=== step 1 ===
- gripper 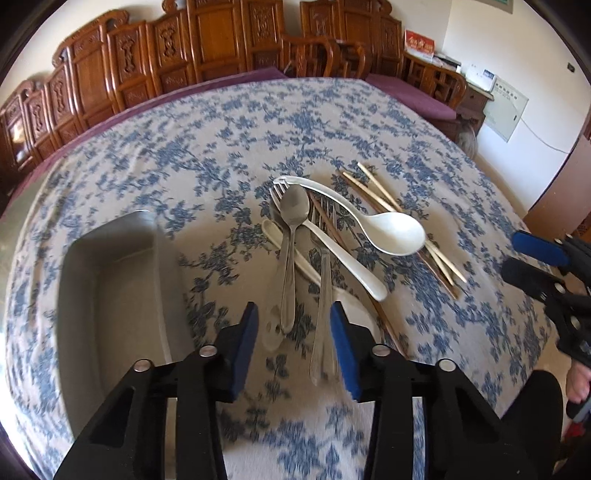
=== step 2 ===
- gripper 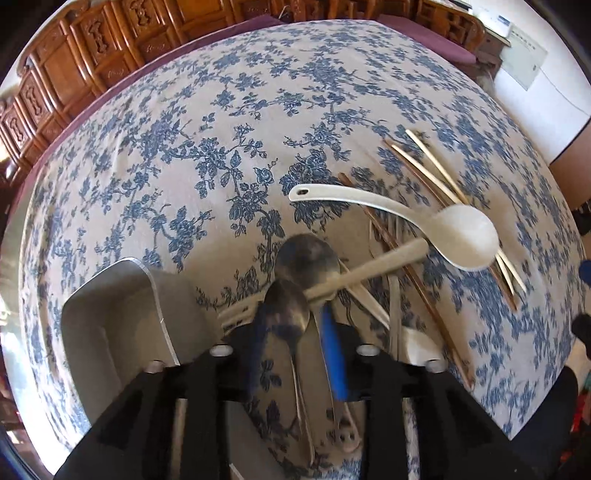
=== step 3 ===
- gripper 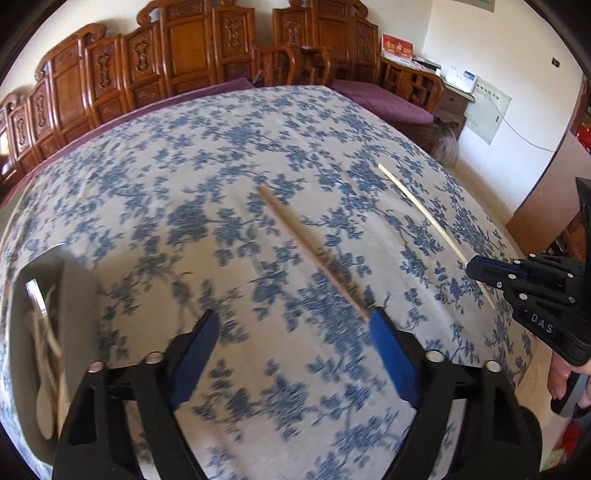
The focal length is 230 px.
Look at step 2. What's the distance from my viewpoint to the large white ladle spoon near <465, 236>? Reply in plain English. Estimated at 0.146 meters.
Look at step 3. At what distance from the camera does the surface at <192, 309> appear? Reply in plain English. I'd say 0.170 meters.
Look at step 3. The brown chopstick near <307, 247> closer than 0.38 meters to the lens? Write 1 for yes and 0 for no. 1
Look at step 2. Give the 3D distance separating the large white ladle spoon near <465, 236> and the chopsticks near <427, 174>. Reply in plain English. About 0.065 meters, straight-line.
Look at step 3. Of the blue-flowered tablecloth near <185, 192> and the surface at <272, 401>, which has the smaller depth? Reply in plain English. That would be the surface at <272, 401>.
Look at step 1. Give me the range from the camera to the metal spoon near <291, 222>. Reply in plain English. Looks like 0.223 meters.
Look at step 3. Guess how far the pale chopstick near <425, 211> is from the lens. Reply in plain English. That's 0.258 meters.
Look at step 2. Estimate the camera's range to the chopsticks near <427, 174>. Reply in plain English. It's about 0.171 meters away.
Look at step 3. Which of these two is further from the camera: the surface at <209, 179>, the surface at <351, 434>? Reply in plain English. It's the surface at <209, 179>.
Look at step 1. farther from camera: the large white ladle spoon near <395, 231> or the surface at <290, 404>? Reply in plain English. The large white ladle spoon near <395, 231> is farther.
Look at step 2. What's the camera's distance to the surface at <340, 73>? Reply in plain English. Looks like 0.232 meters.
